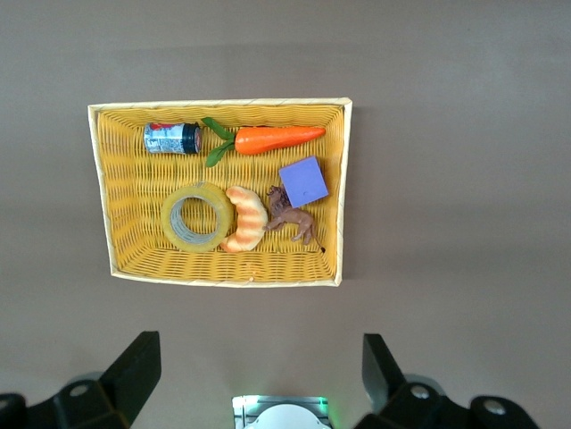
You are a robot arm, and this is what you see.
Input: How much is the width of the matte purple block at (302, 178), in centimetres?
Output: I'd put it at 5.8 centimetres.
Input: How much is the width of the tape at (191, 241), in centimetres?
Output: I'd put it at 12.1 centimetres.
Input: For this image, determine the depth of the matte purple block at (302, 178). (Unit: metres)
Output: That's 0.524 metres.
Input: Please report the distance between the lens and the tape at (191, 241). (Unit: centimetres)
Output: Estimated at 57.9 centimetres.
